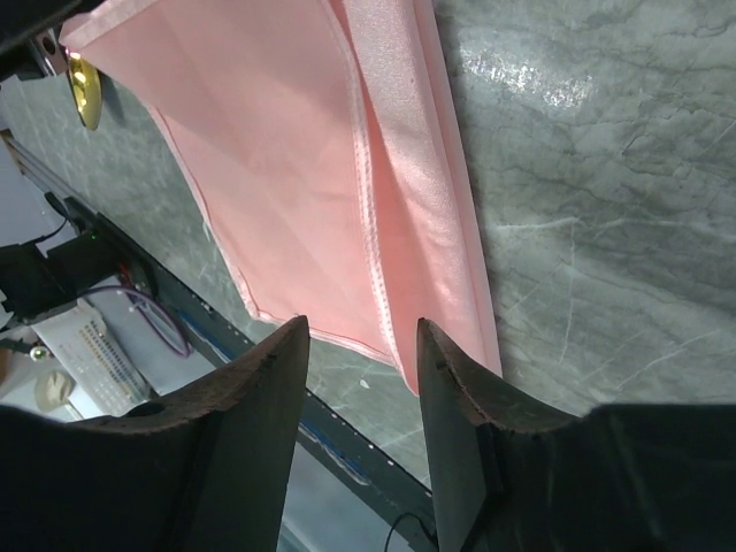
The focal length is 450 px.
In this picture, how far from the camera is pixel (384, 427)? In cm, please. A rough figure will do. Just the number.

34

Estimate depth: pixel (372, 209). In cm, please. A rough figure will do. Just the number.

20

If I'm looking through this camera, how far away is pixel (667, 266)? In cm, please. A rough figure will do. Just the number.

14

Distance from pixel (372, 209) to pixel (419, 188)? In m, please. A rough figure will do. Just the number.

0.03

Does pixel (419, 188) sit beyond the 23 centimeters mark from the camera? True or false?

False.

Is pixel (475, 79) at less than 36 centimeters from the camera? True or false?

True.

